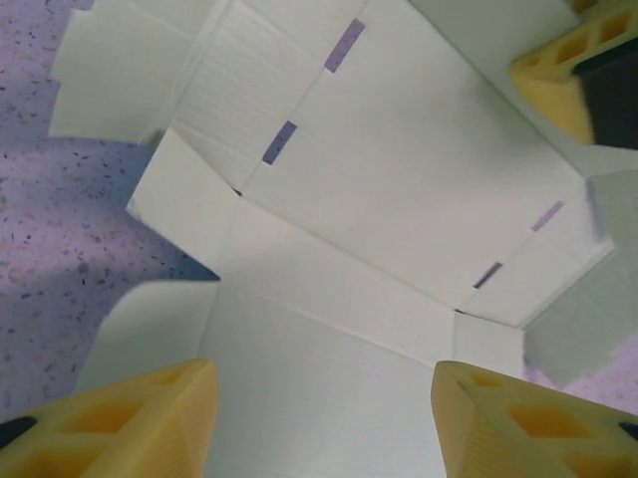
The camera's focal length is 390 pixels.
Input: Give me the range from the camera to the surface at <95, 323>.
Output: 159 mm
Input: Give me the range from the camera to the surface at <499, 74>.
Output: 156 mm
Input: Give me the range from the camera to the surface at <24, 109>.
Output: 189 mm
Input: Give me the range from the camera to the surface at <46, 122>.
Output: 190 mm
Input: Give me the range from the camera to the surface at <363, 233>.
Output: 196 mm
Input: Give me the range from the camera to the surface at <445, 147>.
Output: 179 mm
